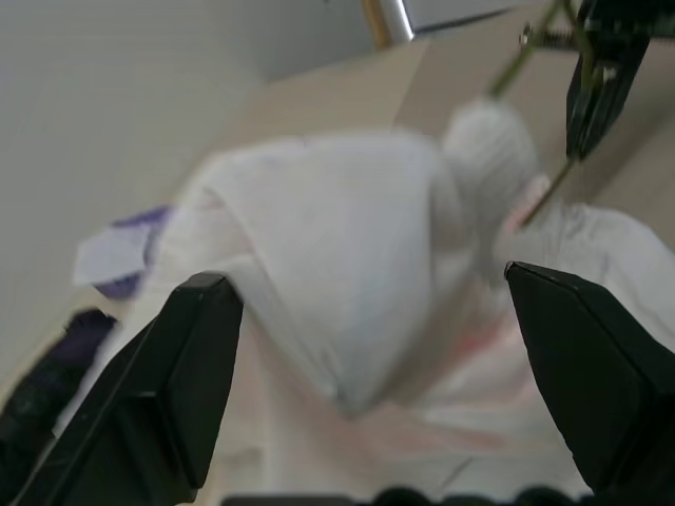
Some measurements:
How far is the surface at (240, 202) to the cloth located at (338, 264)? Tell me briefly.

My estimate is 31 mm.

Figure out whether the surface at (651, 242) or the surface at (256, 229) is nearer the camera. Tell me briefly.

the surface at (256, 229)

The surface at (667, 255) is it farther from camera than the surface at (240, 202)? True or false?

True.

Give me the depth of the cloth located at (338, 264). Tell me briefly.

The depth is 89 mm.

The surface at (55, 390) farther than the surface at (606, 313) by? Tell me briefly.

That's about 306 mm.

